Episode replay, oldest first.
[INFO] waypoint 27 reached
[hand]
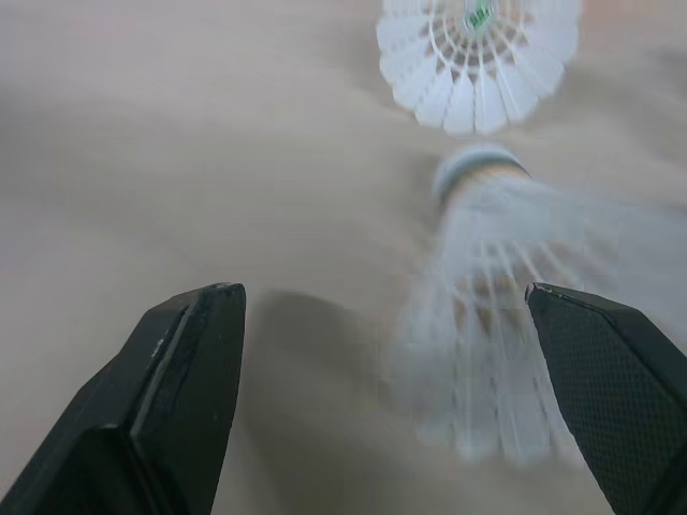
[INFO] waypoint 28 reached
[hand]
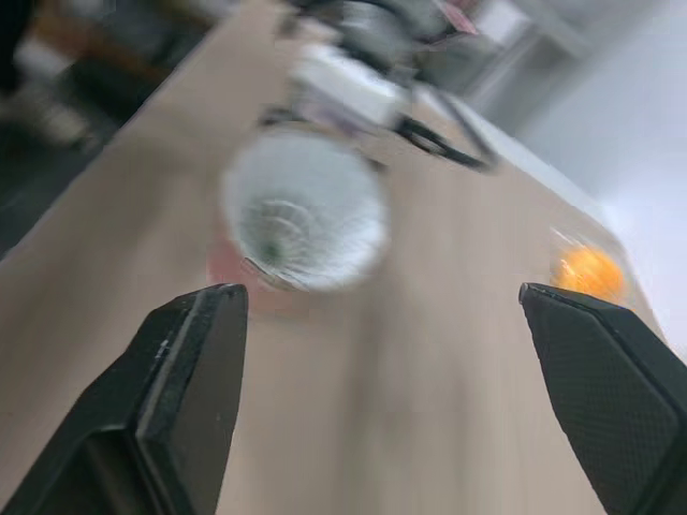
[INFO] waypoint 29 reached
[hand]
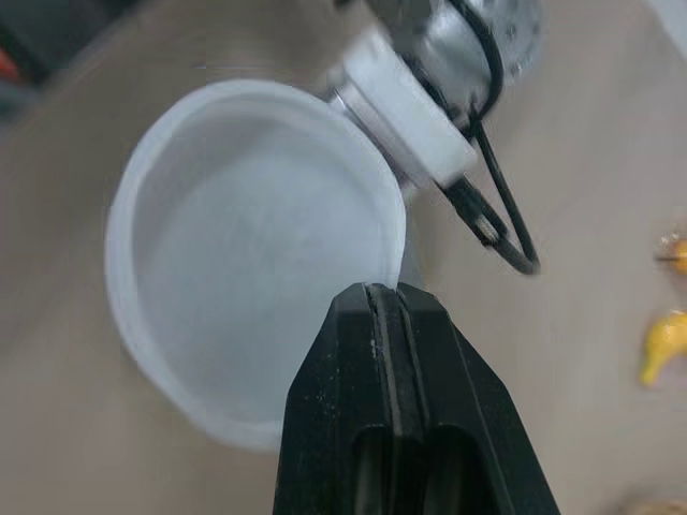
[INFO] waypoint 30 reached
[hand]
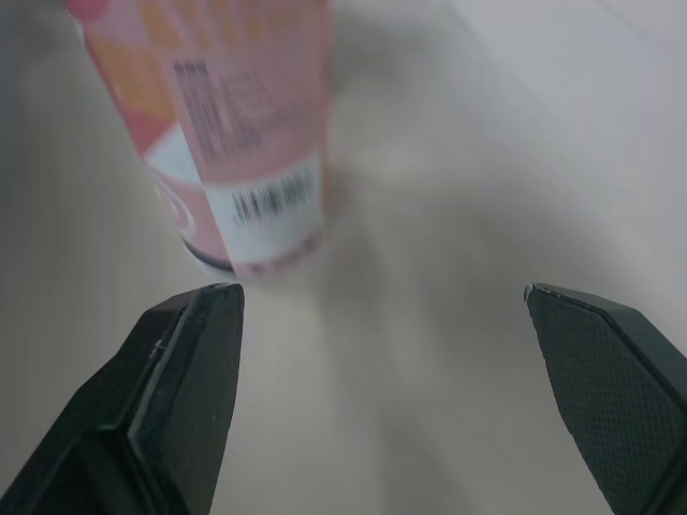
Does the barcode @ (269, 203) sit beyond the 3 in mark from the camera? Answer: Yes
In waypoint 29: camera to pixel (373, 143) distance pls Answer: Looks like 4 in.
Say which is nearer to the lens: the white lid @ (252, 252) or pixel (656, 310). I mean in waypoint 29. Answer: Going with the white lid @ (252, 252).
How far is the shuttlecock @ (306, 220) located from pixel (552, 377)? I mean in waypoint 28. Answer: Close to 6 in.
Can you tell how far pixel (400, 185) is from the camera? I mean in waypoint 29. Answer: That's 5 in.
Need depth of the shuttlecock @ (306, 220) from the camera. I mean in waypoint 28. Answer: 8 in or so.
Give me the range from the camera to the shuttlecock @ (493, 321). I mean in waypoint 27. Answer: Roughly 4 in from the viewpoint.
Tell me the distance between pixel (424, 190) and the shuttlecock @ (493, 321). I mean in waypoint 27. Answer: That's roughly 2 in.
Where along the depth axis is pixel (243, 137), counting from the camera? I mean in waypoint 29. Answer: I'd estimate 4 in.
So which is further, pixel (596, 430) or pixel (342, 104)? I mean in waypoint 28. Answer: Pixel (342, 104) is farther.
